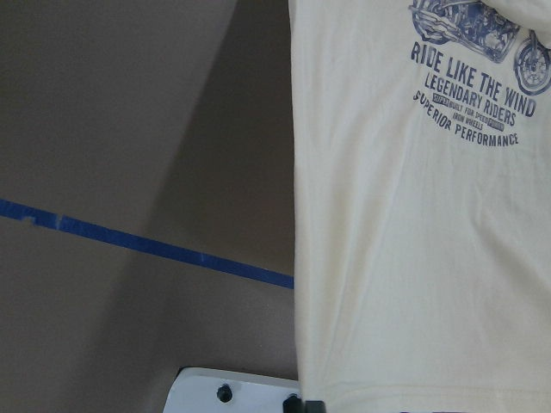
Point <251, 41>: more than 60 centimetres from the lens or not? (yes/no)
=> no
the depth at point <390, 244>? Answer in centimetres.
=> approx. 31.1 centimetres
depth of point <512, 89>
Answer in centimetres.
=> approx. 36.8 centimetres
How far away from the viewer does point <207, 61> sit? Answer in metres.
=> approx. 0.280 metres
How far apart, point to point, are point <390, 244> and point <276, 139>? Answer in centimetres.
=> approx. 11.9 centimetres
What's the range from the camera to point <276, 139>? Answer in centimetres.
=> approx. 30.3 centimetres
